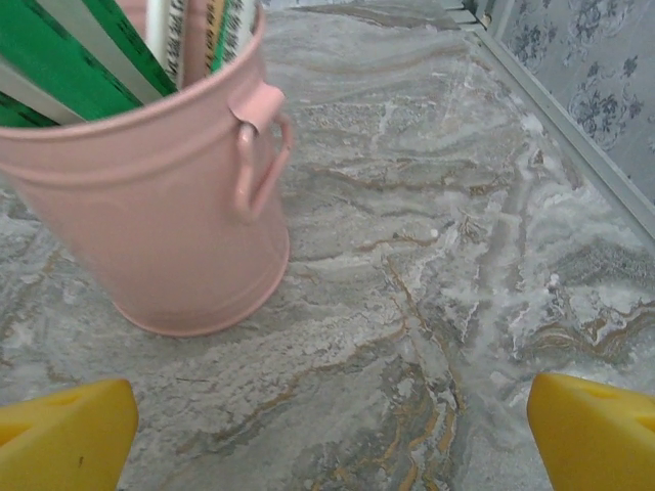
Of the two, point (289, 19) and point (232, 206), the one nearest the camera is point (232, 206).
The distance separating point (593, 117) and point (282, 403) is roughly 34 cm.
The photo places point (528, 181) at a depth of 24 cm.
Between point (593, 117) and point (282, 403), the lens is nearest to point (282, 403).
By my estimate, point (269, 431) is 16 cm from the camera.
The depth of point (110, 162) is 10 cm.
